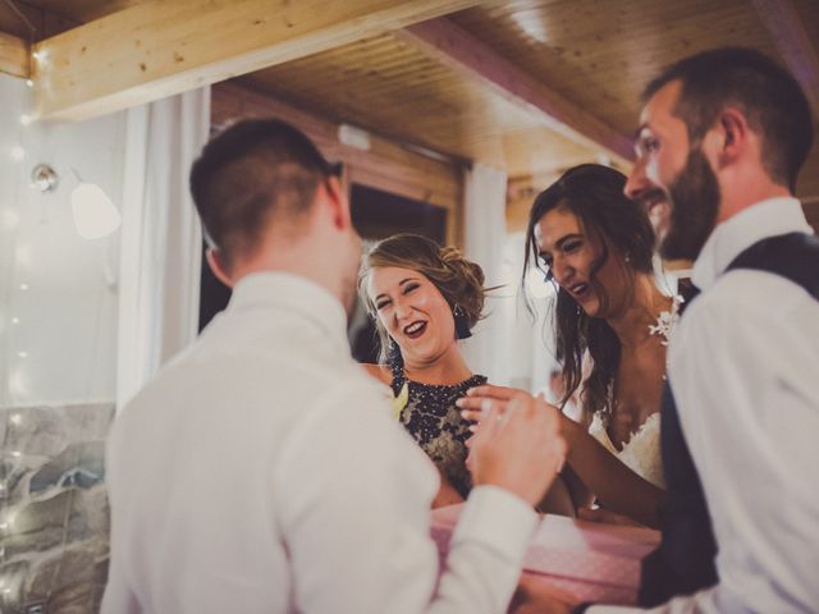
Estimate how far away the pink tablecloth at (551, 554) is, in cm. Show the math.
Edges: (430, 517), (654, 548)
Physical size ~ 39.1 cm
Size in the image = sqrt((654 - 430)**2 + (548 - 517)**2) = 226 px
Focal length ~ 710 px
Distance from the camera = focal length * physical size / size in the image = 710 * 39.1 / 226 = 122.8 cm
